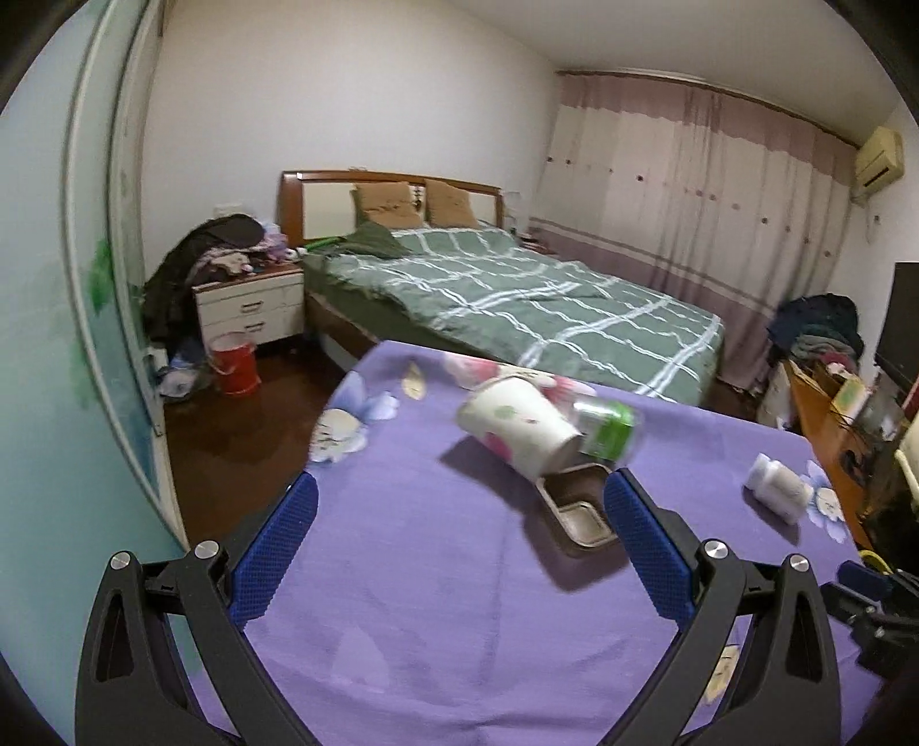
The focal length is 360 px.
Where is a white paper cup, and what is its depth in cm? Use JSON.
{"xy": [505, 412], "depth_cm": 26.9}
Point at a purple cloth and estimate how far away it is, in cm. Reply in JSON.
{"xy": [429, 612], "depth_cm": 16.9}
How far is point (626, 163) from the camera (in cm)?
246.7
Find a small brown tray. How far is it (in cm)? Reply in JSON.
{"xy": [572, 493], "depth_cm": 25.5}
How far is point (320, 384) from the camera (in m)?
1.622
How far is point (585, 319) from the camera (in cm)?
123.1
